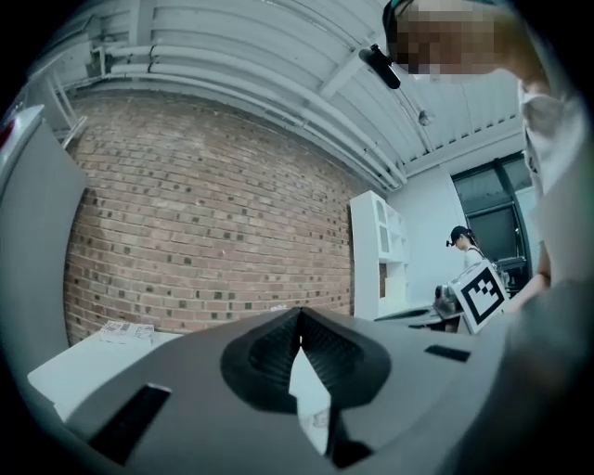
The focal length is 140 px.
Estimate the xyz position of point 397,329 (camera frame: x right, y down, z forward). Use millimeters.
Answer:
(60, 54, 63)

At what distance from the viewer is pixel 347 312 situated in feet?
3.950

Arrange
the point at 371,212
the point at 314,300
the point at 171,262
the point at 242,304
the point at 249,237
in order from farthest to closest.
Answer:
the point at 371,212
the point at 314,300
the point at 249,237
the point at 242,304
the point at 171,262

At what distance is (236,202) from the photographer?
33.80 inches

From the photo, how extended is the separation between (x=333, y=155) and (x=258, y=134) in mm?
1002

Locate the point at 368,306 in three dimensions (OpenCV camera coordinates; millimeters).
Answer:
(616, 582, 1048)

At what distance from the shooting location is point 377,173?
73.02 inches

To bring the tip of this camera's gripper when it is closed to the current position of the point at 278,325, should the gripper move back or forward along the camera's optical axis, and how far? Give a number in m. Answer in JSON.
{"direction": "back", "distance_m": 0.028}

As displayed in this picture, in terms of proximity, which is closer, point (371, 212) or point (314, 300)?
point (314, 300)

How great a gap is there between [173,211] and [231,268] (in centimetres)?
48.5

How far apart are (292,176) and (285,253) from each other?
2.215 ft

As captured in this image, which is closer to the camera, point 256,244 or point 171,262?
point 171,262

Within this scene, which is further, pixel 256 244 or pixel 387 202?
pixel 387 202

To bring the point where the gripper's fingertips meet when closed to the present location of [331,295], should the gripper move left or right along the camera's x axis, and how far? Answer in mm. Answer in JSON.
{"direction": "right", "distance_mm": 294}

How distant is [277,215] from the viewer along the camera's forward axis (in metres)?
1.007

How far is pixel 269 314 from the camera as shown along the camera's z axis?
0.097m

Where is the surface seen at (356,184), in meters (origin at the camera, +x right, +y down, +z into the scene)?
(0.821, -0.748, 1.754)

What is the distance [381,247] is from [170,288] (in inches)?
62.22

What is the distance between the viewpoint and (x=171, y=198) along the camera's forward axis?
2.104ft

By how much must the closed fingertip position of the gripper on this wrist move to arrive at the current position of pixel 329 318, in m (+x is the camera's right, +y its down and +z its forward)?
(0.015, 0.004, -0.019)

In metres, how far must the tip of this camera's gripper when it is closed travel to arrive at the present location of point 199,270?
0.794

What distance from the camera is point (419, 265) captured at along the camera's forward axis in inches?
62.43

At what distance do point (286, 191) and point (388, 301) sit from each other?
1.643 m

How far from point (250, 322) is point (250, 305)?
2.690ft

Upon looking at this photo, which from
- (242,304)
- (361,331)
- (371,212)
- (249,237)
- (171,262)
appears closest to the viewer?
(361,331)

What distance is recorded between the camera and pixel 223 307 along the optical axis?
697 mm

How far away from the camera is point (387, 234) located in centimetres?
124.5
